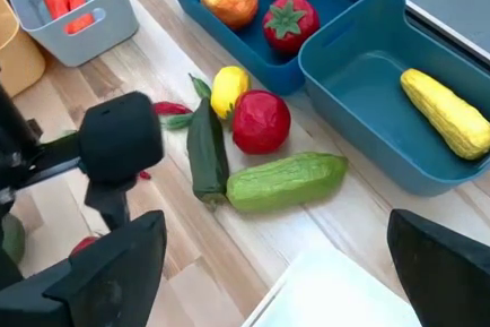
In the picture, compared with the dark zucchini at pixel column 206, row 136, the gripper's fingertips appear lower.
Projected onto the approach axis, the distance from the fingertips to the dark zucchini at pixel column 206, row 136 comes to 30.2 cm.
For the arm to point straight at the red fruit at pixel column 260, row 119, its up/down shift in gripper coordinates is 3.2 cm down.
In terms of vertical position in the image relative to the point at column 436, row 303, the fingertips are further up.
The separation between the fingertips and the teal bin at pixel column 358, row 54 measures 39.1 cm.
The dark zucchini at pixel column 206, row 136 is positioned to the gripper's left.
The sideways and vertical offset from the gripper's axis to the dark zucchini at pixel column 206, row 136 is 5.5 cm to the left and 5.9 cm down.
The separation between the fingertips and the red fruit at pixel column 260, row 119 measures 27.3 cm.
